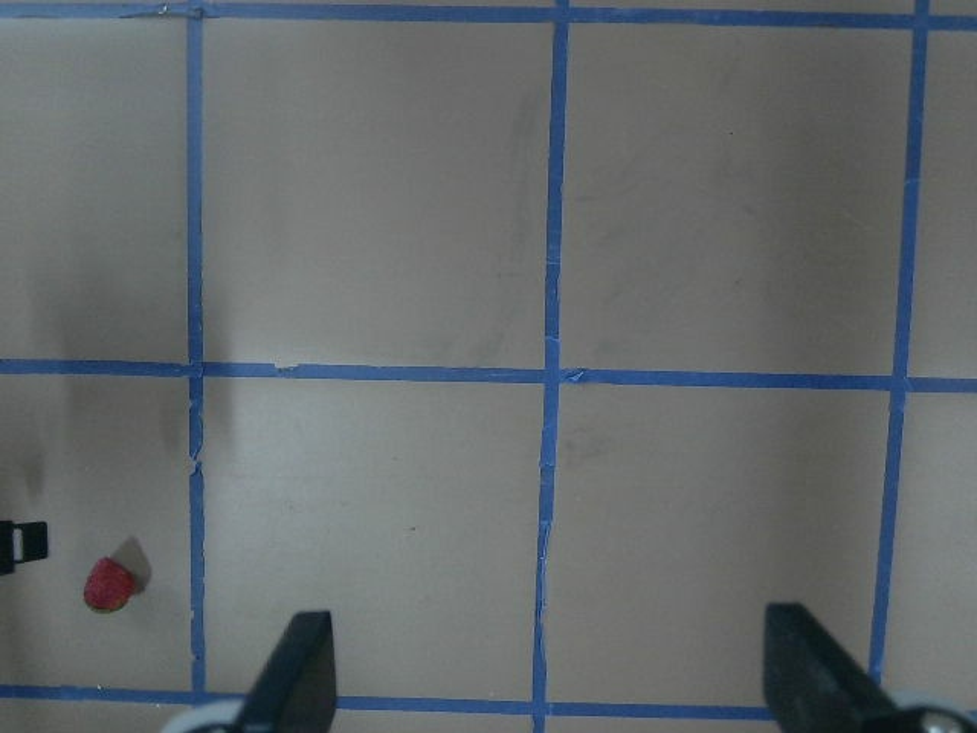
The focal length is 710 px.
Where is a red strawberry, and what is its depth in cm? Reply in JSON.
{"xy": [110, 587], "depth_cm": 47.0}
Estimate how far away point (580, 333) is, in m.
0.474
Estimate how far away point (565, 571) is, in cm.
49.0
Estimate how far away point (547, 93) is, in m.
0.461
